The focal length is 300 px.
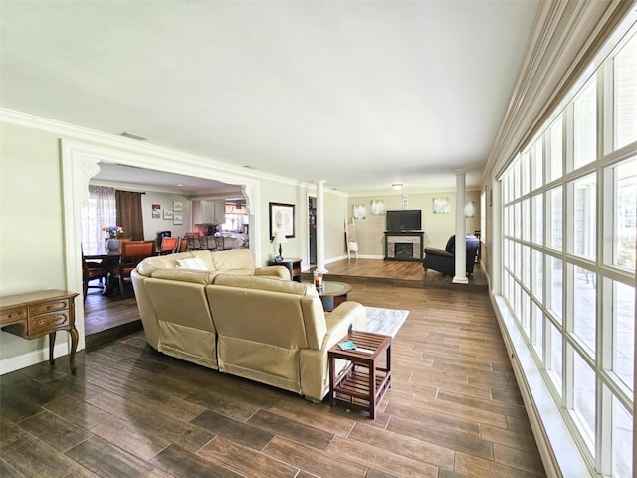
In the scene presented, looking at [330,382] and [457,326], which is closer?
[330,382]

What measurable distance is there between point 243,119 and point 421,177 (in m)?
5.07

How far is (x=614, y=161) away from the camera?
3.58 feet

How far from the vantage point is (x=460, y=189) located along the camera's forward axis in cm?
602

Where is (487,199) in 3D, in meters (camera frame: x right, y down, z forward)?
(3.23, -0.75, 5.83)

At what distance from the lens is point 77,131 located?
317 cm

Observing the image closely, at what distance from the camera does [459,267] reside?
5984 millimetres

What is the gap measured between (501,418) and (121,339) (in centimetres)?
388

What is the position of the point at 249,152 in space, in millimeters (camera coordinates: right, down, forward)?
(-983, -1224, 4332)

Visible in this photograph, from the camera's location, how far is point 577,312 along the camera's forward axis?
152cm

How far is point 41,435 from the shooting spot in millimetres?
1911

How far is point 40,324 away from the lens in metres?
2.56

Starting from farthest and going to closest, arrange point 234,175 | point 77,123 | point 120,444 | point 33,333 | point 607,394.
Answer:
point 234,175, point 77,123, point 33,333, point 120,444, point 607,394

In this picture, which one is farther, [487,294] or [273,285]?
[487,294]

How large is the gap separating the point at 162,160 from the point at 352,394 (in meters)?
3.74

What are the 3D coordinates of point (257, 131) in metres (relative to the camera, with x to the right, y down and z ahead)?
(-0.67, -1.18, 3.36)

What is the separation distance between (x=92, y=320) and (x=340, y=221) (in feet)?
24.0

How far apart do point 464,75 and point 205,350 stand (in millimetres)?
2992

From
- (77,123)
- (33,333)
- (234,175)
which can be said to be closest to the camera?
(33,333)

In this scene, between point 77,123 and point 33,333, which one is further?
point 77,123

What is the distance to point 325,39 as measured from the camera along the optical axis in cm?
169

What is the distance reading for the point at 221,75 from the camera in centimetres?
208

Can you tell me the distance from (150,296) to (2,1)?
2203mm
